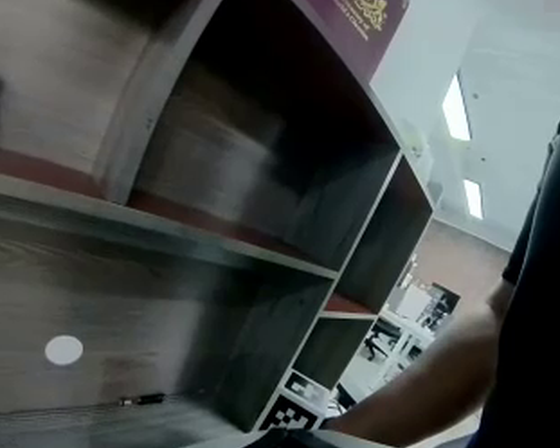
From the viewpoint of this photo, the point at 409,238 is 0.584 metres away.
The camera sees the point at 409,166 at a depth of 0.427 metres.
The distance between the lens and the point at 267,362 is 0.427 metres.
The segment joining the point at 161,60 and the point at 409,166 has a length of 0.379 metres.
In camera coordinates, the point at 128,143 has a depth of 0.177 metres.
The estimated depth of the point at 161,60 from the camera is 0.184 metres.
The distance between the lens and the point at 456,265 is 4.495 metres.
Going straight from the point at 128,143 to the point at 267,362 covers 0.396 metres.
